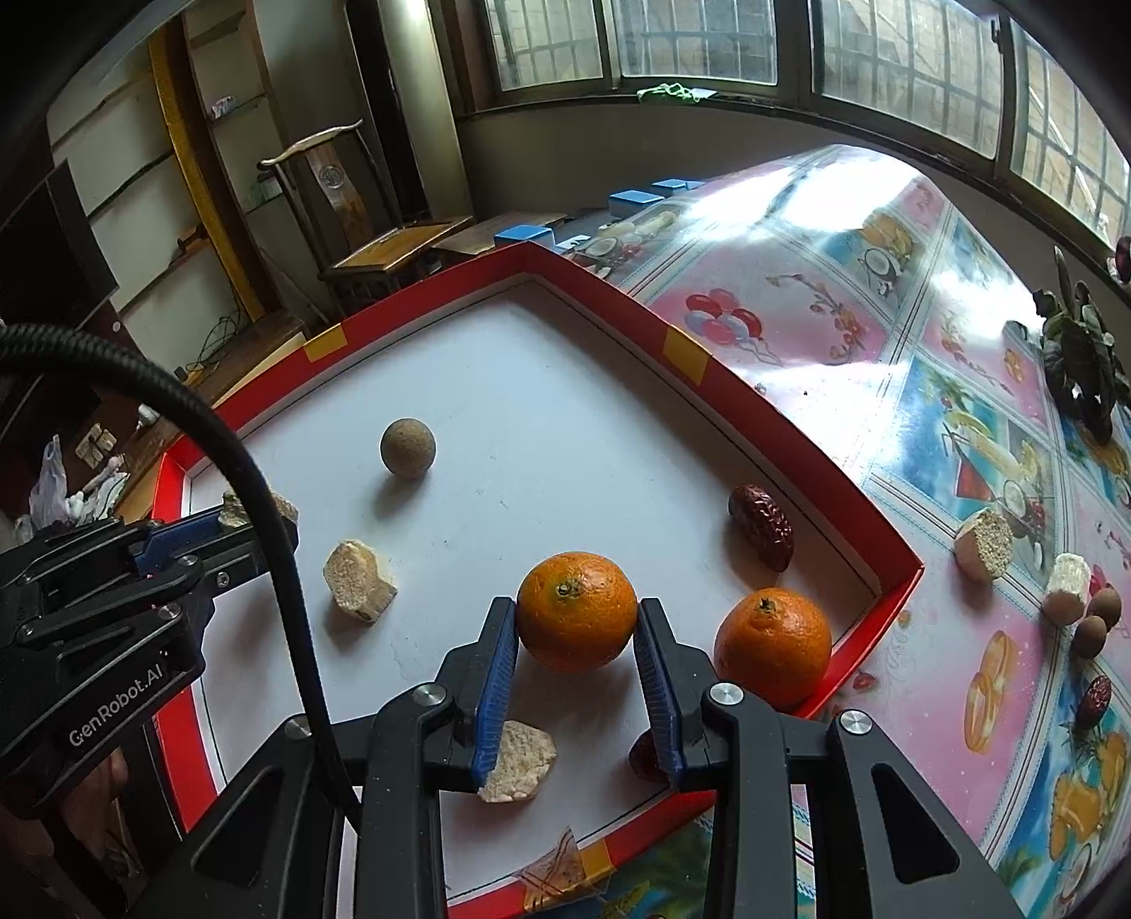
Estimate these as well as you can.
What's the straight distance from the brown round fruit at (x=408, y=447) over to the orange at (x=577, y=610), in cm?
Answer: About 9.2 centimetres.
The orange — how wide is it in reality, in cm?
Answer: It measures about 3.2 centimetres.
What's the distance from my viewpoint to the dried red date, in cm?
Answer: The depth is 13.4 centimetres.
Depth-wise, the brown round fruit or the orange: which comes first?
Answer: The orange sits closer.
